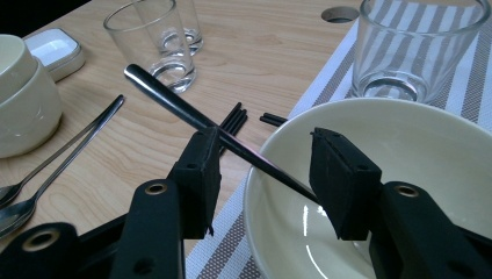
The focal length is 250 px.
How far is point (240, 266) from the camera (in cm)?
16.1
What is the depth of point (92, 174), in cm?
23.3
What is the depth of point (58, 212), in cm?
21.3
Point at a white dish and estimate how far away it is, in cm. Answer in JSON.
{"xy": [429, 148], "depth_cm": 14.7}
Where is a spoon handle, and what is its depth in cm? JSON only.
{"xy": [151, 86], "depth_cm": 11.2}
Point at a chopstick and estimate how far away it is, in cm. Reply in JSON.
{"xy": [268, 119], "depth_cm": 20.7}
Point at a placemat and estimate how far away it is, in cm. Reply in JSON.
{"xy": [219, 258], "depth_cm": 16.6}
